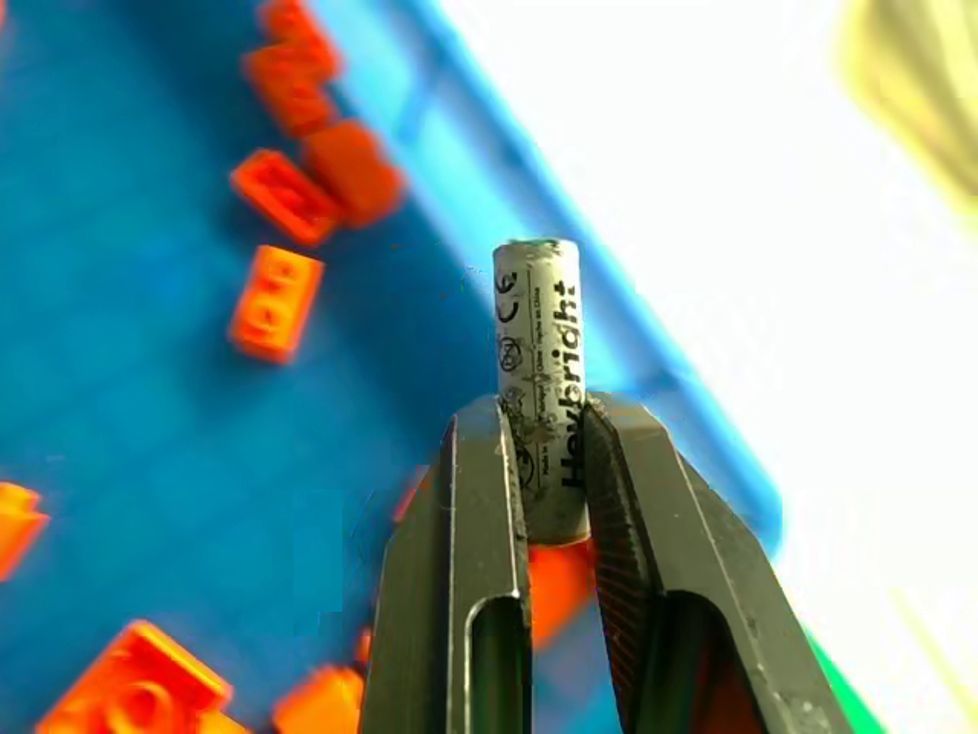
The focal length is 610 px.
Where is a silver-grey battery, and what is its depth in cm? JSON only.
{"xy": [535, 271], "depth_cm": 9.6}
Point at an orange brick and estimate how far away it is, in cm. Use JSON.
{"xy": [280, 291], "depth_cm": 18.3}
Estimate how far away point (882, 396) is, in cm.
24.8
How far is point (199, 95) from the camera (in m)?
0.206
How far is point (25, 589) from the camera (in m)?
0.148
